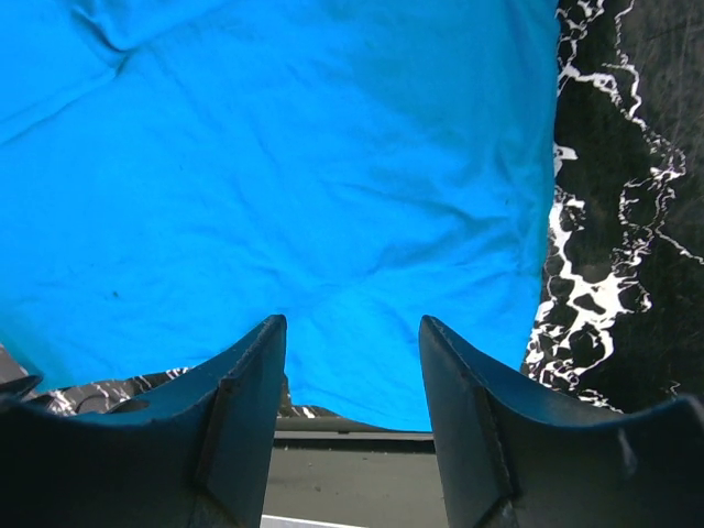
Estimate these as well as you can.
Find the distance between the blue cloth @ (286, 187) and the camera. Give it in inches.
10.3
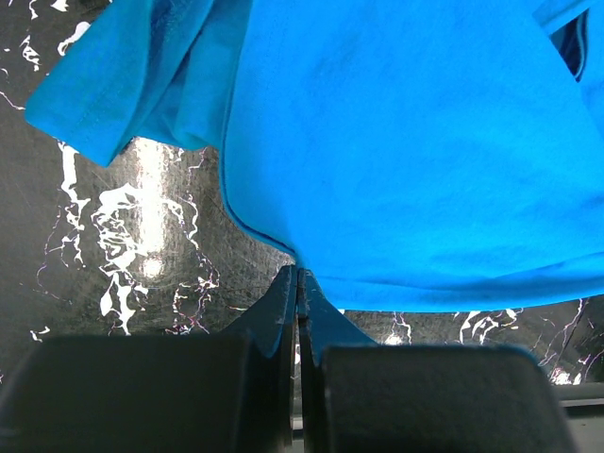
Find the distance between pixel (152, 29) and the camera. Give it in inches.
6.2
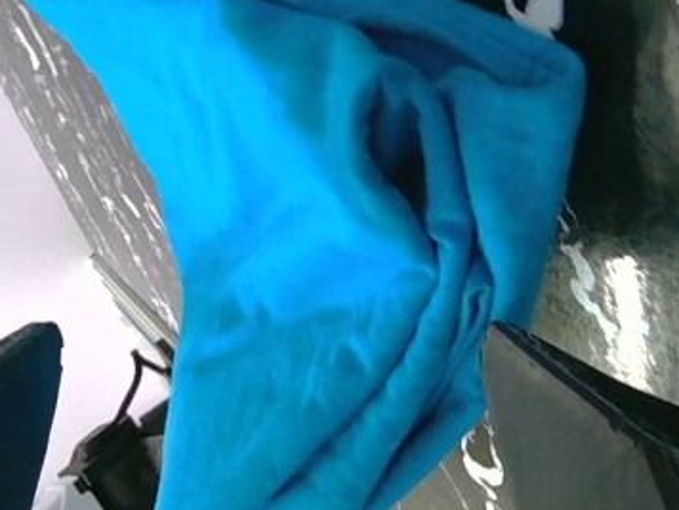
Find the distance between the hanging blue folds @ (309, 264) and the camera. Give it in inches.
7.0
